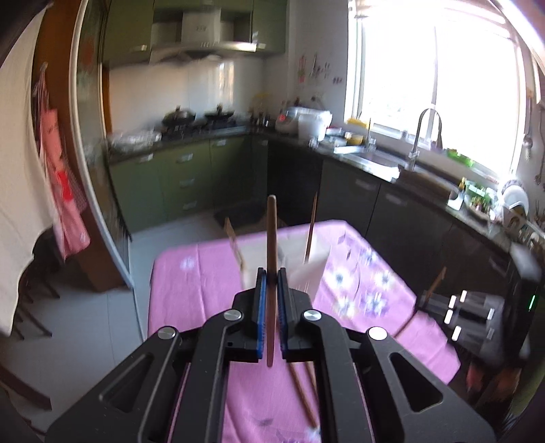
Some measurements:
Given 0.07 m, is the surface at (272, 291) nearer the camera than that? No.
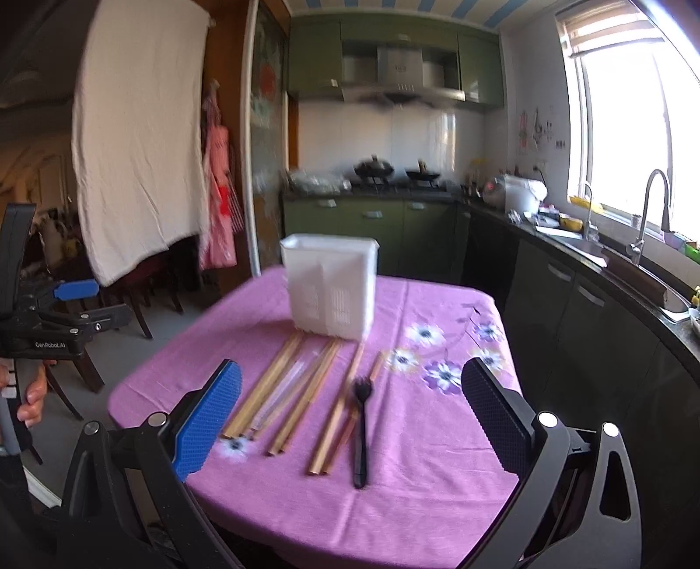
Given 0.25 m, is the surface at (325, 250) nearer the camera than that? No.
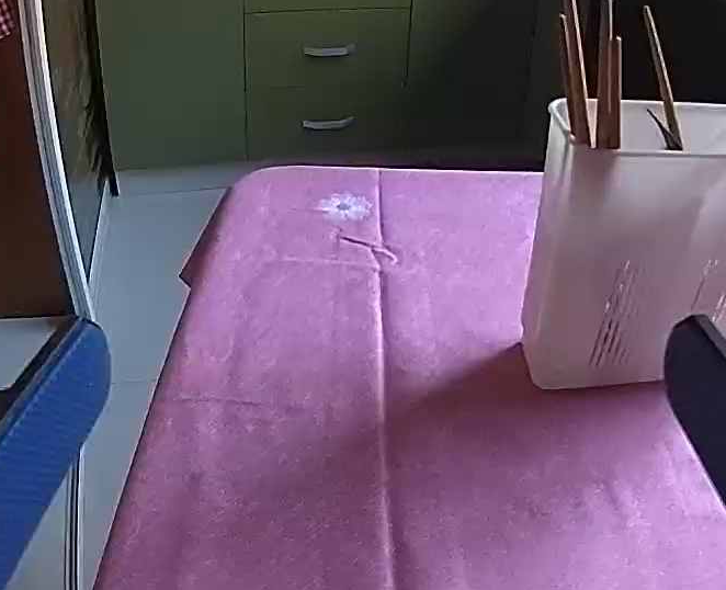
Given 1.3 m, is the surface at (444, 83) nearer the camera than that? No.
